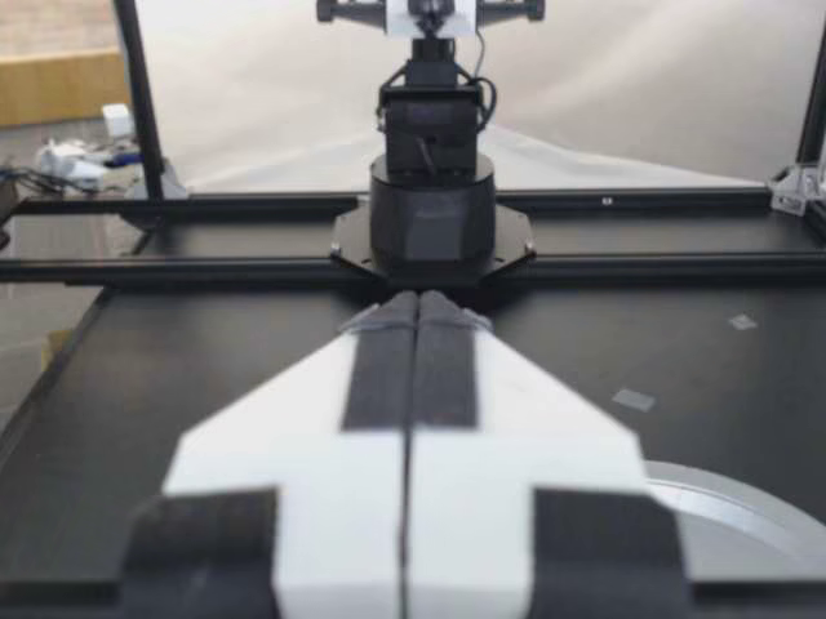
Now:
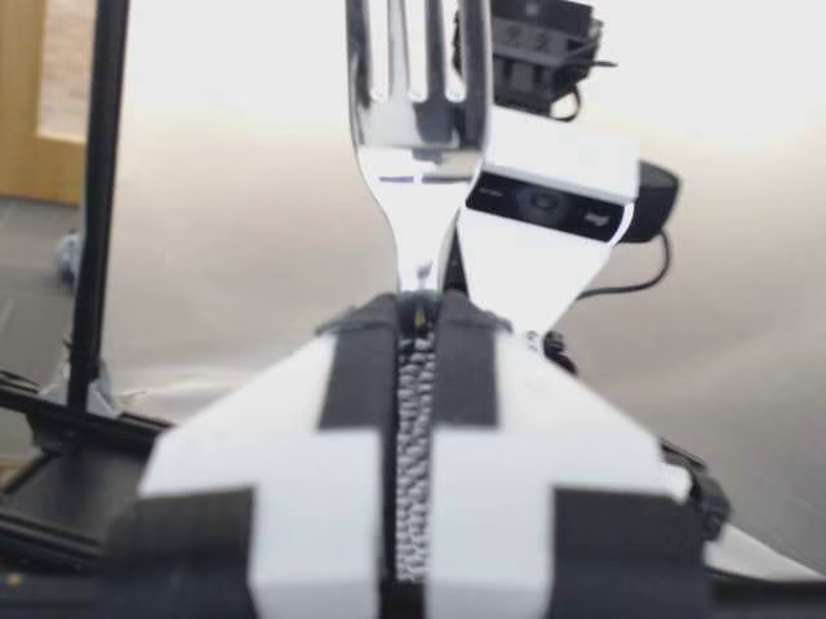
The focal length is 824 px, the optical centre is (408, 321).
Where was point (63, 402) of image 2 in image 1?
[146, 196]
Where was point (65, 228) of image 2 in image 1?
[36, 144]
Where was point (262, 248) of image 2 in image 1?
[258, 41]
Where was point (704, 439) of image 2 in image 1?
[628, 112]
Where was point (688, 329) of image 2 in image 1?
[597, 27]
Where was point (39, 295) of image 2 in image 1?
hidden
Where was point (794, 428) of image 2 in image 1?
[693, 84]
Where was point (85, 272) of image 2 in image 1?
[136, 88]
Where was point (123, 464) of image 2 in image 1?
[205, 227]
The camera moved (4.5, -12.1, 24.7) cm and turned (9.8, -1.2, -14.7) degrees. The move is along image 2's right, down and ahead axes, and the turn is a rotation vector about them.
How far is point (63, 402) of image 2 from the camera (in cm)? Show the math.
Same point in image 1: (146, 196)
Lens distortion: small
Without the rotation = (146, 196) rotated by (-9.8, 1.2, 14.7) degrees = (191, 278)
Disparity in x = 191 - 63 = 128 px
Pixels from centre = 191 - 408 = -217 px
Depth = (focal length * move right - pixels from centre * move ahead) / disparity = (824 * 4.5 - (-217) * 24.7) / 128 = (3708 - (-5359.9)) / 128 = 9067.9 / 128 = 70.8 cm
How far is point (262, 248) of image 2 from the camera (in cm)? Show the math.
Same point in image 1: (258, 41)
Lens distortion: small
Without the rotation = (258, 41) rotated by (-9.8, 1.2, 14.7) degrees = (337, 165)
Disparity in y = 165 - 248 = -83 px
Pixels from centre = 165 - 321 = -156 px
Depth = (focal length * move down - pixels from centre * move ahead) / disparity = (824 * (-12.1) - (-156) * 24.7) / (-83) = (-9970.4 - (-3853.2)) / (-83) = -6117.2 / (-83) = 73.7 cm
